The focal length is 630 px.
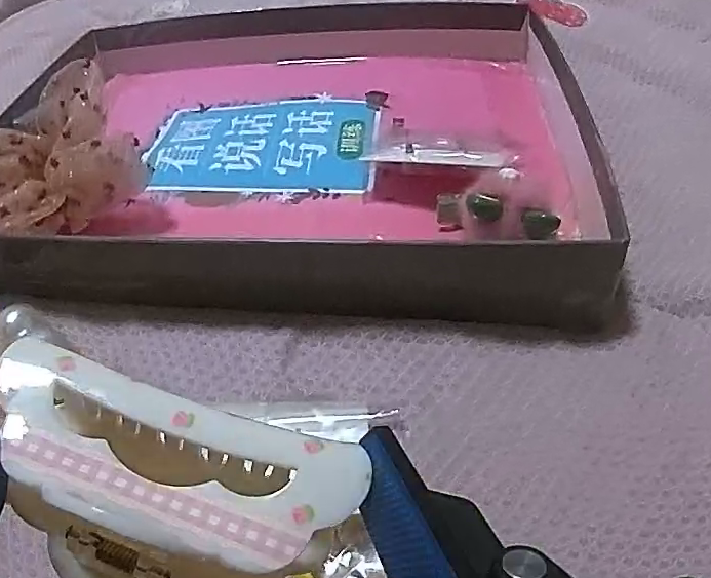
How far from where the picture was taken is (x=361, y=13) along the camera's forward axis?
0.379 metres

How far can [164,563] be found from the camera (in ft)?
0.316

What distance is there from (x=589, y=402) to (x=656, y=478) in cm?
3.6

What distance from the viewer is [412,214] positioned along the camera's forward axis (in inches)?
10.93

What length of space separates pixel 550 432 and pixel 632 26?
0.344 metres

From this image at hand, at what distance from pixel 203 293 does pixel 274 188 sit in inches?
3.22

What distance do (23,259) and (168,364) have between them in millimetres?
80

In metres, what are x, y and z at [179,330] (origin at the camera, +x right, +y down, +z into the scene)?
(-0.068, 0.016, 0.235)

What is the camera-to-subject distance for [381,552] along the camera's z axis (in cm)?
10.6

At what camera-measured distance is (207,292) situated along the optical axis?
235mm

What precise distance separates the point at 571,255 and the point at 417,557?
0.467 ft

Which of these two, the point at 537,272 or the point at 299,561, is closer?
the point at 299,561

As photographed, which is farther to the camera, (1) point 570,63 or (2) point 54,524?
(1) point 570,63

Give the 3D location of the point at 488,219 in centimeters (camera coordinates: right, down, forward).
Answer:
(5.1, -2.6, 23.6)

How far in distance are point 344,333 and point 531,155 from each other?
14.6 cm

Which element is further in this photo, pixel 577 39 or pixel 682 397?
pixel 577 39

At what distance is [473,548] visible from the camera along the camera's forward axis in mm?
87

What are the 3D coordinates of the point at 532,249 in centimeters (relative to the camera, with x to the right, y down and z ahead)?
(6.0, -1.3, 20.6)

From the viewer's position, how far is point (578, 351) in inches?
8.64

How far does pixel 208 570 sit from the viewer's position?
0.315 feet

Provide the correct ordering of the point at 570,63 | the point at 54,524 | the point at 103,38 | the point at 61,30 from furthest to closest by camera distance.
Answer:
the point at 61,30 → the point at 103,38 → the point at 570,63 → the point at 54,524

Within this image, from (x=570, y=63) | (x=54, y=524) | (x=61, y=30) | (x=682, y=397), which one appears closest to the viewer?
(x=54, y=524)

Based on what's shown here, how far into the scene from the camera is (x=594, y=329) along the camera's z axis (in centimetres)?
22.5
